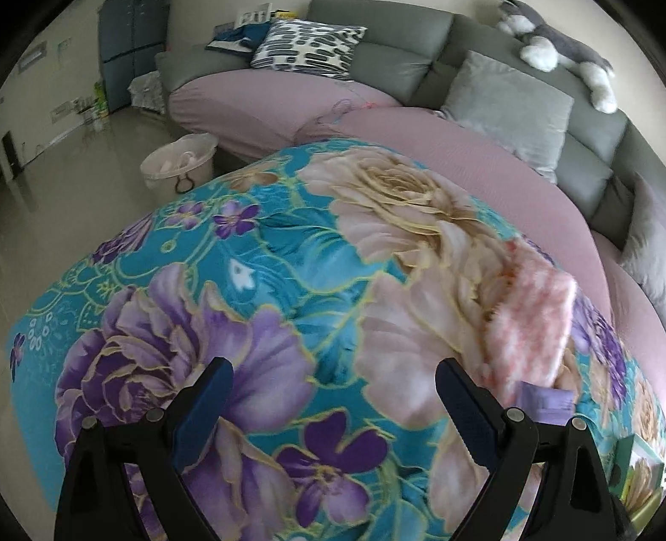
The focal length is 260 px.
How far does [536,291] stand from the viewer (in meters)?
0.180

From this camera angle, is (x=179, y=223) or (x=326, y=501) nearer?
(x=326, y=501)

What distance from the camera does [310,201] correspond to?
0.798 ft

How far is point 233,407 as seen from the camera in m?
0.131

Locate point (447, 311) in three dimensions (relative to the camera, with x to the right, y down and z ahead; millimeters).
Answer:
(91, 31, 192)

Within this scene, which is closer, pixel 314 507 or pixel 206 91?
pixel 314 507

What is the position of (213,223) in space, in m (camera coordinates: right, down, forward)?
(-0.105, -0.043, 0.210)

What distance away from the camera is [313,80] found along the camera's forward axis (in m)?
0.675

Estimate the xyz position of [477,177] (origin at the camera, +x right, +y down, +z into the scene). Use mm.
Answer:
(250, -166, 386)

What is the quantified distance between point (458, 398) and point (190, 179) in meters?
0.762

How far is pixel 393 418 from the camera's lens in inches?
5.53

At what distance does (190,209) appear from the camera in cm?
21.8

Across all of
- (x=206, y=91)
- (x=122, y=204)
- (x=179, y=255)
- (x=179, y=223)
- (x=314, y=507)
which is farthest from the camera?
(x=122, y=204)

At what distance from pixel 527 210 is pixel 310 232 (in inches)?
15.66

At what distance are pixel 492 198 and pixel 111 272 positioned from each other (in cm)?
49.9

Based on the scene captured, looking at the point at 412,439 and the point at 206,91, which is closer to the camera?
the point at 412,439

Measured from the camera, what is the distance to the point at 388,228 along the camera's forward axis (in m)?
0.235

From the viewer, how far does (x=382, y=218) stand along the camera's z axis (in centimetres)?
24.3

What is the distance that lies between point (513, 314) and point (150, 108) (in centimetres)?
268.1

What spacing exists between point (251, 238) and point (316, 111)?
0.484 metres

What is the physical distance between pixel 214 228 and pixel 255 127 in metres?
0.502

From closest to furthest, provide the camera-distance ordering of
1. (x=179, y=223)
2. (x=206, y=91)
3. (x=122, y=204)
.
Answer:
(x=179, y=223)
(x=206, y=91)
(x=122, y=204)

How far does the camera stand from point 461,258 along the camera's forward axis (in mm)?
232
